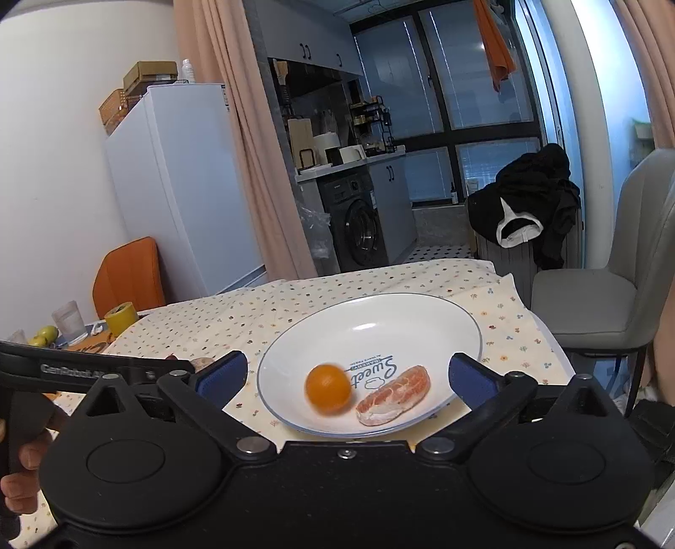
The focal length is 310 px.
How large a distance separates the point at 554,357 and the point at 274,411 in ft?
0.81

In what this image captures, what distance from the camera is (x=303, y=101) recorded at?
2.30 meters

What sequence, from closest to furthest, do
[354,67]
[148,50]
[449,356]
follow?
[449,356] → [148,50] → [354,67]

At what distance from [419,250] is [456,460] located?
2790 mm

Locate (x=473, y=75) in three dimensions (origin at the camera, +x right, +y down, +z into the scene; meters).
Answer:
(1.050, -1.690, 2.057)

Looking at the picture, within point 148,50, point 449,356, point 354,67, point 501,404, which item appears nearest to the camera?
point 501,404

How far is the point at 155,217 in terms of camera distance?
106.7 cm

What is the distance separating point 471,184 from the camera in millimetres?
2498

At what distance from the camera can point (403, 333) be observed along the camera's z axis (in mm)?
329

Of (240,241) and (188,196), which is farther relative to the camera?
(240,241)

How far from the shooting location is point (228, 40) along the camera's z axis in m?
1.04

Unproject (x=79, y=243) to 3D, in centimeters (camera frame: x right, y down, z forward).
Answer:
(-121.3, -16.5, 103.4)

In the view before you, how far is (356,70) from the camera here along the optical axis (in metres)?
2.29

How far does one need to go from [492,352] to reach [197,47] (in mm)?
1707

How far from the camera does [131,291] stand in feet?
3.61

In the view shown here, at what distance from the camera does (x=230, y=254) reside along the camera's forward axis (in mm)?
1193

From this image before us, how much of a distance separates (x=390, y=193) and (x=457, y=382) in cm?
240.7

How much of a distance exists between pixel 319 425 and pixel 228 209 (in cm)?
112.3

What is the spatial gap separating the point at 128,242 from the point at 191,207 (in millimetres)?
538

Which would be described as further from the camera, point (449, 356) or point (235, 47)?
point (235, 47)

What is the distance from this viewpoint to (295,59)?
1.64 metres

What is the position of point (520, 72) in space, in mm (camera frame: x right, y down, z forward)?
(1380, -1645, 1817)
